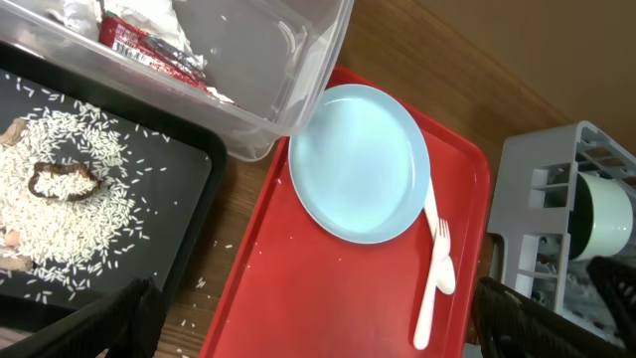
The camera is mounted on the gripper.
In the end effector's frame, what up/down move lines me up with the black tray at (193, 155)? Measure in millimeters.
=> Go 45 millimeters down.
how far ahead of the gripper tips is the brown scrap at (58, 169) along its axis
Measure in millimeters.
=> Close to 156 millimeters.
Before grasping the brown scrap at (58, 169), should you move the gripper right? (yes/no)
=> no
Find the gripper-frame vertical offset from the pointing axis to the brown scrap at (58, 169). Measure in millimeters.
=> Go 30 millimeters down.
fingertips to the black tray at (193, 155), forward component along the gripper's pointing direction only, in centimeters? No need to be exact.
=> Close to 22 centimeters.
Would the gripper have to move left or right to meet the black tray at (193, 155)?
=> Should be left.
